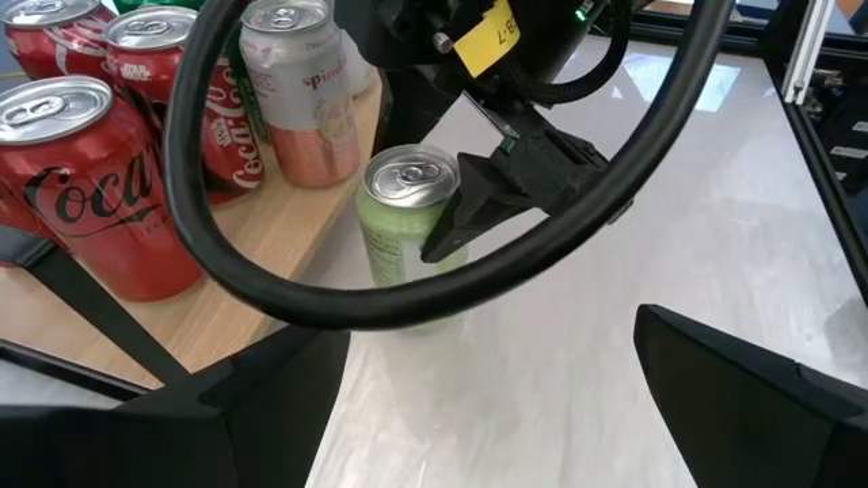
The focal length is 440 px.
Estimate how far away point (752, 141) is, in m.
0.48
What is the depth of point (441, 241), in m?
0.22
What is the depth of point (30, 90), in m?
0.21
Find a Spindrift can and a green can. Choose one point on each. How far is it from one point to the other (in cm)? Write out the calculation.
Spindrift can: at (290, 33), depth ≈ 26.6 cm
Green can: at (411, 174), depth ≈ 23.7 cm
Difference in the image plane ≈ 11.9 cm
Depth difference = 26.6 − 23.7 = 2.9 cm
Straight-line distance = √(difference in the image plane² + depth difference²) = √(11.9² + 2.9²) = 12.2 cm
